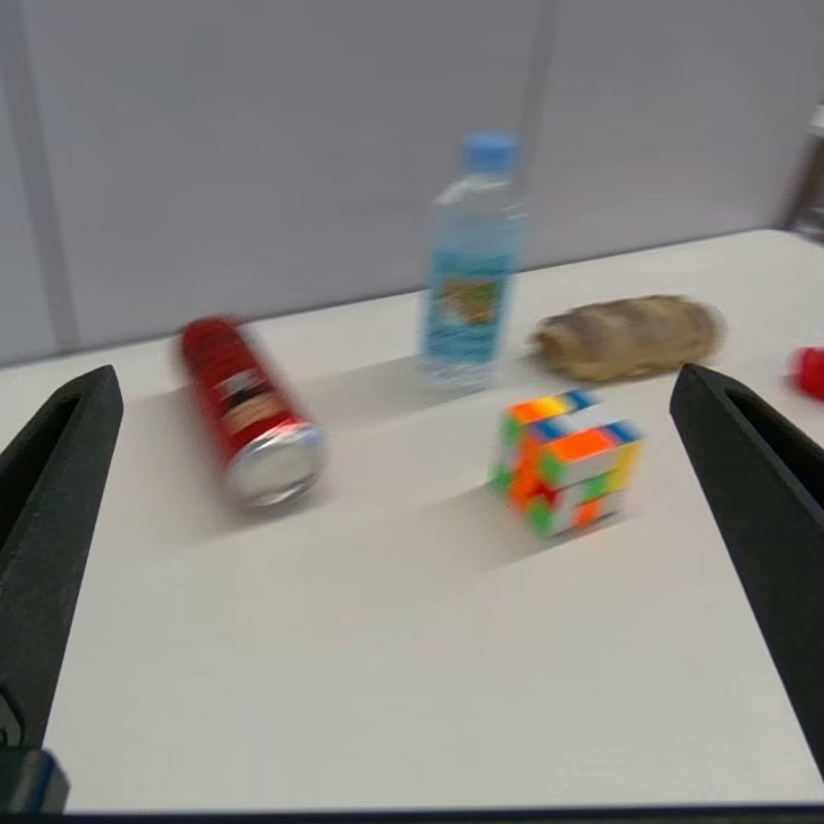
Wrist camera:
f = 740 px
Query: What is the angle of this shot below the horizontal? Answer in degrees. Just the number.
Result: 35
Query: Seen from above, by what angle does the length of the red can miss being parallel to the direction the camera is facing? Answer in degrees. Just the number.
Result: 38
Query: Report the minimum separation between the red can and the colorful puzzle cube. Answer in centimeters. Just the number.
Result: 10
